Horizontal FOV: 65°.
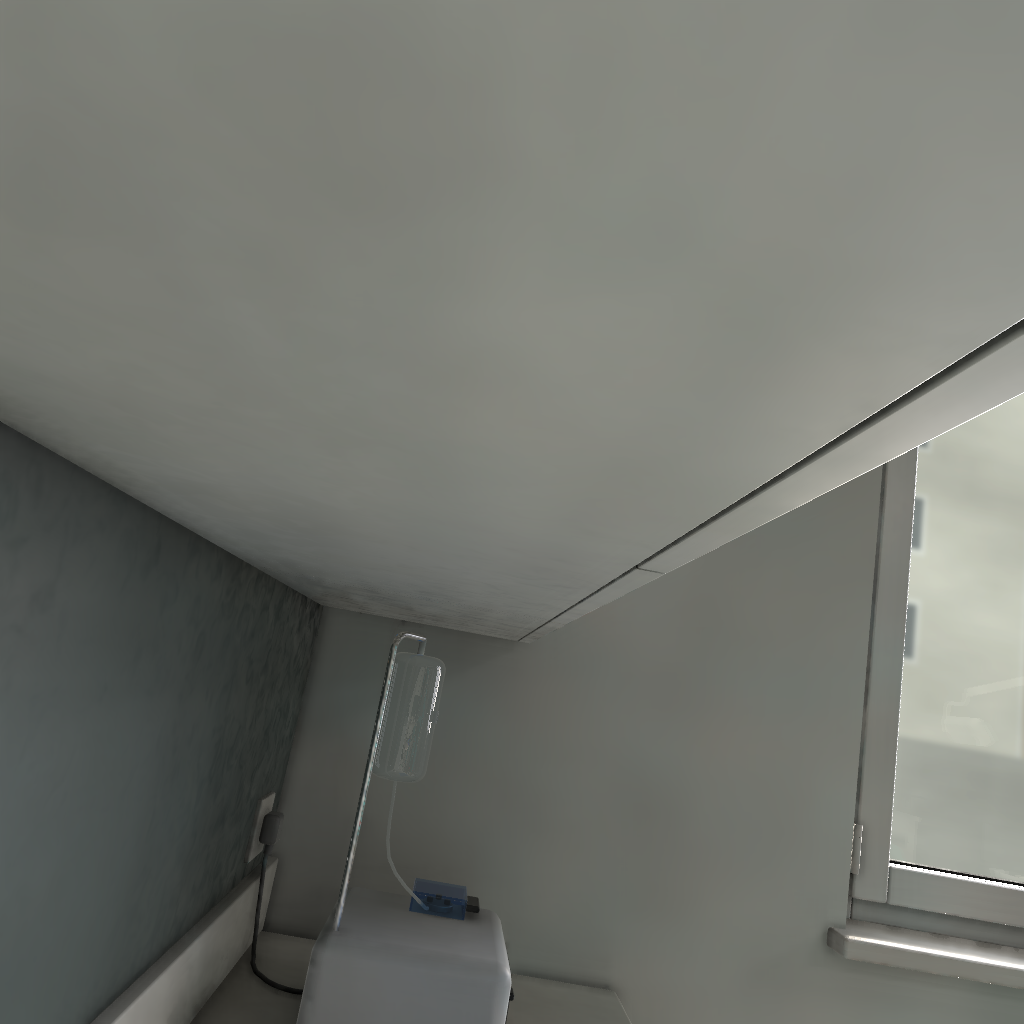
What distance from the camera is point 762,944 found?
4.207 ft

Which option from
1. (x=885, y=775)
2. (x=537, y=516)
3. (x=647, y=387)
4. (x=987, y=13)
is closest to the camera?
(x=987, y=13)

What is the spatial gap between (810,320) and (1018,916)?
5.365ft

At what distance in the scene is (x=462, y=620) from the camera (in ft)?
3.59

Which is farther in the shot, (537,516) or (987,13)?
(537,516)

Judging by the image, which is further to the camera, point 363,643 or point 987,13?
point 363,643

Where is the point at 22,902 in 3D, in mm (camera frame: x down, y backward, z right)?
(240, -496, -301)

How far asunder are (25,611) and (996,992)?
152.5 centimetres

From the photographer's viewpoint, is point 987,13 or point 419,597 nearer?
point 987,13

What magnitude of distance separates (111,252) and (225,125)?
7.0 centimetres

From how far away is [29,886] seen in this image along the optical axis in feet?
1.64

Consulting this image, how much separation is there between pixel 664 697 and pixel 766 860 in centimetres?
30.3

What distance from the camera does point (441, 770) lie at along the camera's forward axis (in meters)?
1.30

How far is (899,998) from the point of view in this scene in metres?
1.28

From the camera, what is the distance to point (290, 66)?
11.6cm

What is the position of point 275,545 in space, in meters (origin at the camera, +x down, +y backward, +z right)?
(0.027, -0.658, -0.193)

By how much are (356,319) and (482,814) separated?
3.996 feet

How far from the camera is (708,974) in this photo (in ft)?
4.16

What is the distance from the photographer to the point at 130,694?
602 mm

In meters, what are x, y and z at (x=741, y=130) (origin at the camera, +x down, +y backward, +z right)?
(-0.053, -0.112, 0.032)

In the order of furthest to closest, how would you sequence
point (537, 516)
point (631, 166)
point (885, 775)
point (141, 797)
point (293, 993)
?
point (885, 775) > point (293, 993) > point (141, 797) > point (537, 516) > point (631, 166)

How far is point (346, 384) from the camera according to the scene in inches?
9.64

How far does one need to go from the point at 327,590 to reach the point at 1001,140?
0.96 metres
